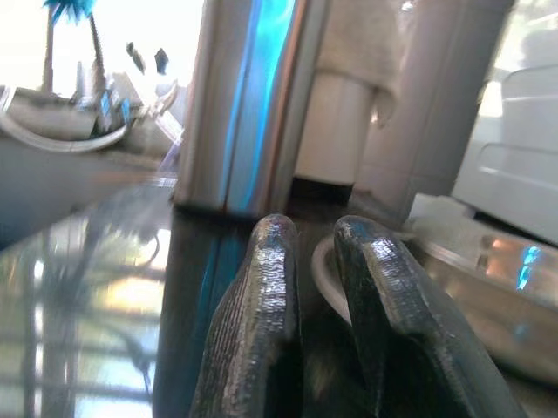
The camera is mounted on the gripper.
**Question:** Hey, which is nearer the camera, the surface at (234, 103) or the surface at (537, 139)? Reply in plain English.
**Answer:** The surface at (234, 103), by the look of it.

**Question:** the surface at (520, 84) or the surface at (547, 277) nearer to camera
Reply in plain English.
**Answer:** The surface at (547, 277) is closest.

**Question:** Give the depth of the surface at (285, 159) relative to the camera. Reply in plain English.
**Answer:** 31.5 centimeters or so.

**Question:** What distance separates the surface at (536, 279) from the camera? Reply in plain English.
**Answer:** The depth is 23.0 centimeters.

**Question:** does the surface at (229, 64) exceed 20 centimeters in distance from the camera
True or false?
**Answer:** True.

